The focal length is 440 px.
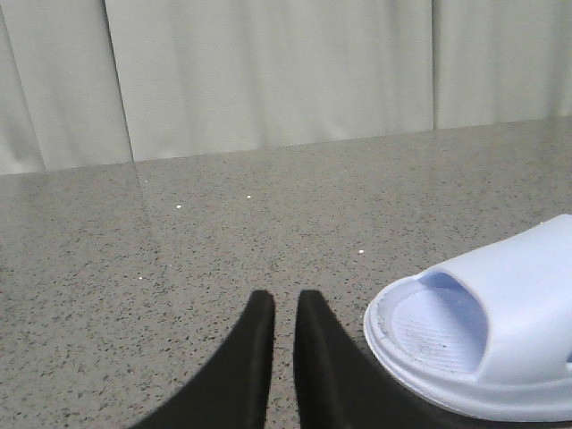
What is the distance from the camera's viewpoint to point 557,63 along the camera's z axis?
25.45 inches

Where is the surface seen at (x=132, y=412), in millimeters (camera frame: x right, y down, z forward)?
(-73, 103, 212)

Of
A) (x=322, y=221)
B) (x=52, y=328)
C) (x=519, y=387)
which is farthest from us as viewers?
(x=322, y=221)

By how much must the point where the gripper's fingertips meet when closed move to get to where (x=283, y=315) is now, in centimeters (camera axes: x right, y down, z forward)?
(-0.1, 4.0, 15.4)

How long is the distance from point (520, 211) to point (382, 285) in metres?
0.167

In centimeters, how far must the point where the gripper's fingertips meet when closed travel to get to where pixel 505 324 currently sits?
11.4

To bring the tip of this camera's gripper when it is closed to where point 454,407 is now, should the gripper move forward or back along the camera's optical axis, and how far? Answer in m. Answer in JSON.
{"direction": "forward", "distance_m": 0.065}

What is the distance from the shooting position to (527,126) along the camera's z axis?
0.625m

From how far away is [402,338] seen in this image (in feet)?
0.684

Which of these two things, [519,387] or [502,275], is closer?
[519,387]

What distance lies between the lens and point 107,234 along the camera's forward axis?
0.403 metres

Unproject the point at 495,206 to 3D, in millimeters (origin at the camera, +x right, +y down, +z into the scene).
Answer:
(183, 9, 389)

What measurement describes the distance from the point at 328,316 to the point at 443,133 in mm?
584

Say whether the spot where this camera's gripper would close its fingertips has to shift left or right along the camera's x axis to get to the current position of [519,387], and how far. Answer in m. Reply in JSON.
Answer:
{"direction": "right", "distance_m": 0.093}

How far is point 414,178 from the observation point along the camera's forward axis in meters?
0.473

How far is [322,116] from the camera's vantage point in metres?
0.641

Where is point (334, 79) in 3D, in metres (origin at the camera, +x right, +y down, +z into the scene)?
(0.068, -0.164, 0.620)

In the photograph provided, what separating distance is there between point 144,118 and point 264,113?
16.6cm

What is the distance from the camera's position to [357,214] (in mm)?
397

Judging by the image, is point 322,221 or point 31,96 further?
point 31,96

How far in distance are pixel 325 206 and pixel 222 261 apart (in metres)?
0.125

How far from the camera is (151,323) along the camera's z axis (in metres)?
0.274

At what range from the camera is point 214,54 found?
584mm

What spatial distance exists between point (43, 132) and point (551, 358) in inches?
24.44

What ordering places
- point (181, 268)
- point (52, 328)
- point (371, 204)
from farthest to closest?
point (371, 204) → point (181, 268) → point (52, 328)

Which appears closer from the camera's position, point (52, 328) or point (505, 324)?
point (505, 324)

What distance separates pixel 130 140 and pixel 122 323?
391 millimetres
